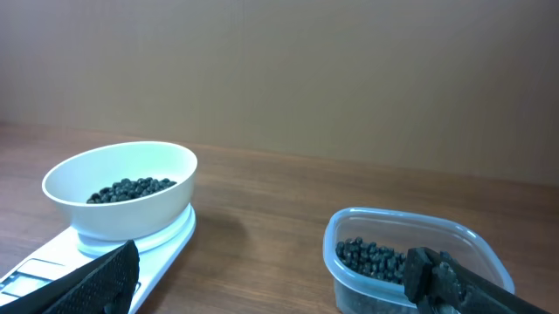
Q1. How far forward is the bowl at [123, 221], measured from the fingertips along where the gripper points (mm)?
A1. 161

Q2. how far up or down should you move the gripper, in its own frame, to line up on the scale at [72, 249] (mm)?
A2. down: 160

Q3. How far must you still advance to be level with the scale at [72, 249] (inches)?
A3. 6.9

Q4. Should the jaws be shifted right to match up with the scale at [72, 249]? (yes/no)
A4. no

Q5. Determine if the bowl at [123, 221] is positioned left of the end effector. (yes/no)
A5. yes

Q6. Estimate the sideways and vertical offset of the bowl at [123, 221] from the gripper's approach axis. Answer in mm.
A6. left: 157, down: 108

